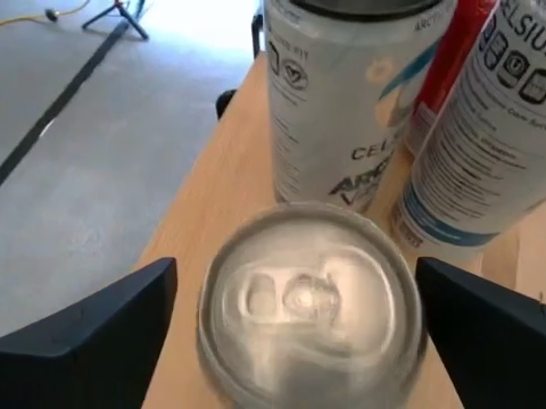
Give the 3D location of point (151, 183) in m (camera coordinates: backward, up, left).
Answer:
(-1.339, 0.077, 0.447)

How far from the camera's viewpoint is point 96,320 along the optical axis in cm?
6.7

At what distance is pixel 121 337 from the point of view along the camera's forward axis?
2.90 inches

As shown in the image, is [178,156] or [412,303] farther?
[178,156]

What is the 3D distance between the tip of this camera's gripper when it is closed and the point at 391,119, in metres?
0.06

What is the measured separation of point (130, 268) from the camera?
1180 millimetres

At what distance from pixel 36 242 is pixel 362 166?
4.512 ft

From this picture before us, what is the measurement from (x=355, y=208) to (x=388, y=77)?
0.08m

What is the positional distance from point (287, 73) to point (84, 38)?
203.0cm

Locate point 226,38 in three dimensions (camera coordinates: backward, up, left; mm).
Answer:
(-1742, 791, 220)

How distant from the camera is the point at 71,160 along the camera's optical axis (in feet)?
4.56

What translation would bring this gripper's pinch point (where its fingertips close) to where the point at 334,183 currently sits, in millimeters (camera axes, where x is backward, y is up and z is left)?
(-45, 29, -20)

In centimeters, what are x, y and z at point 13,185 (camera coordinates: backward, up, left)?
(-133.3, 7.1, 97.8)

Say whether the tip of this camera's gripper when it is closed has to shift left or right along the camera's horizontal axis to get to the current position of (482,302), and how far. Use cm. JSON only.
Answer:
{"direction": "right", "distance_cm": 3.7}

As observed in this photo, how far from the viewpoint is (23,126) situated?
147.1 cm

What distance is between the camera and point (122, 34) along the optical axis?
1.76 m

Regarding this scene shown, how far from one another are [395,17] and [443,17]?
0.02m

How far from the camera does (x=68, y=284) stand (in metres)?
1.15

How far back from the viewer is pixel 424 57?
0.354 feet

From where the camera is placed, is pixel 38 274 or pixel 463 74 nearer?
pixel 463 74

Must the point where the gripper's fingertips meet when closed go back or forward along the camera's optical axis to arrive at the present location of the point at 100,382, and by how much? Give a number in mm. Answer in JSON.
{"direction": "back", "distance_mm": 43}

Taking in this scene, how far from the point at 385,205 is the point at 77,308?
20.1 centimetres

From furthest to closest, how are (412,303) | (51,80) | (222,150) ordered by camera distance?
(51,80) → (222,150) → (412,303)

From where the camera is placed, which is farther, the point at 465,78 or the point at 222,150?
the point at 222,150

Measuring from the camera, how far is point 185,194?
0.25m

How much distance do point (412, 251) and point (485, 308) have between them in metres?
0.14

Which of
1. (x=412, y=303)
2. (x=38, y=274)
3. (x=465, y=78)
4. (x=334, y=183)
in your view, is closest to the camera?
(x=412, y=303)
